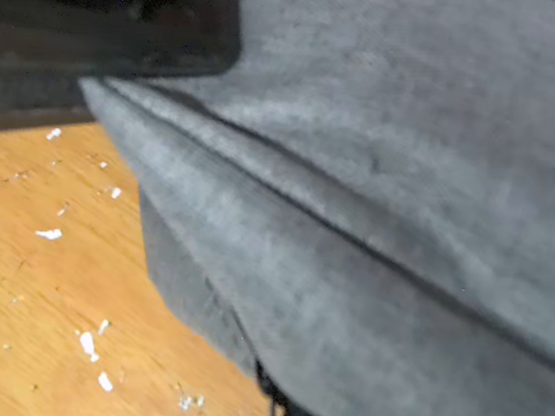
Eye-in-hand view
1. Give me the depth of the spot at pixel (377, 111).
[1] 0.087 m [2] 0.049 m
1
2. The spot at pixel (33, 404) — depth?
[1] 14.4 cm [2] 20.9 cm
2
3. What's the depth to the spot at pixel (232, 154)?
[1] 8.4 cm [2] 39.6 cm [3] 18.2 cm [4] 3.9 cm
1
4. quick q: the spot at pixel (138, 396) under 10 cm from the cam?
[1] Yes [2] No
2
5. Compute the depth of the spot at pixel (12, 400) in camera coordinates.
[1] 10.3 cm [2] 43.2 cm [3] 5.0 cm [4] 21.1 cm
4
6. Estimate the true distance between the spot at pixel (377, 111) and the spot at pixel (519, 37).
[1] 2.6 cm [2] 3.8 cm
2
